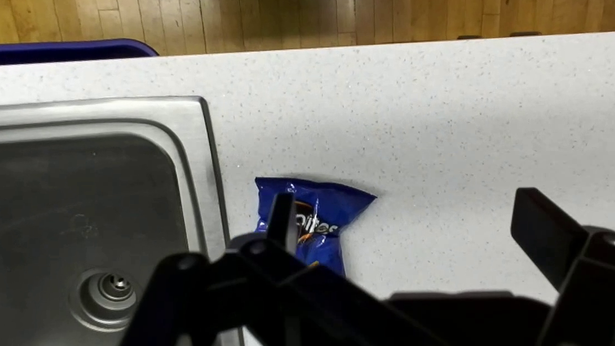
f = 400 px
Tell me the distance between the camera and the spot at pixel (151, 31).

48.4 inches

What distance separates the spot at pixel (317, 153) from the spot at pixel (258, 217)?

4.1 inches

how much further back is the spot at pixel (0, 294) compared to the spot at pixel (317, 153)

7.4 inches

